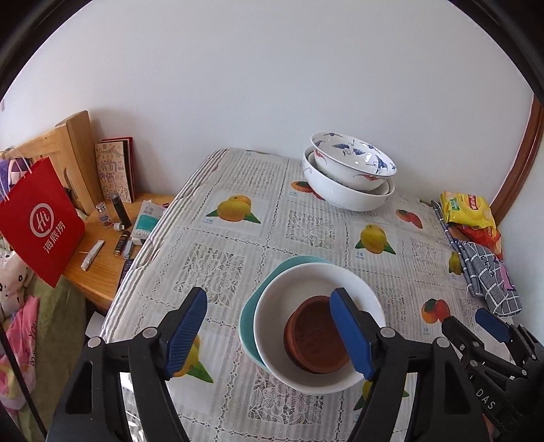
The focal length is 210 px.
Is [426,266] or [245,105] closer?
[426,266]

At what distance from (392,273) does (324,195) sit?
179mm

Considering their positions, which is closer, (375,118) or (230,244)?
(230,244)

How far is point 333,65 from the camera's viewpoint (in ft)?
1.059

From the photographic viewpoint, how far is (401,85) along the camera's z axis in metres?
0.313

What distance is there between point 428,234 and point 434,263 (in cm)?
9.3

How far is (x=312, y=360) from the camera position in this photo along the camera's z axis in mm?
148

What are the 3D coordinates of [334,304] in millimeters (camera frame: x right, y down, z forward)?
(36, 37, 106)

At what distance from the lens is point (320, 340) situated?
16.5 cm

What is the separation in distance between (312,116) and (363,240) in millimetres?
304

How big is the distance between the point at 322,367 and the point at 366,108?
502 mm

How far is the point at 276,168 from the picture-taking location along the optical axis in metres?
0.456

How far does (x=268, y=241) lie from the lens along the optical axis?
309mm

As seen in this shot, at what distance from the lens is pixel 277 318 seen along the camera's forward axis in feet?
0.560

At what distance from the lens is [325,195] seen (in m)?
0.354

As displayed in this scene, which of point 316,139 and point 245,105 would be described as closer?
point 316,139

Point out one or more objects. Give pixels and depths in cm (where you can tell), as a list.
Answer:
- brown clay dish [316, 336]: 16.5 cm
- blue-patterned bowl [353, 160]: 43.1 cm
- large white bowl [347, 193]: 32.2 cm
- teal bowl [248, 319]
- red paper bag [37, 218]

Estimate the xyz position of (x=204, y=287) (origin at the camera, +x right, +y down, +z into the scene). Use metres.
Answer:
(-0.079, 0.063, 0.246)
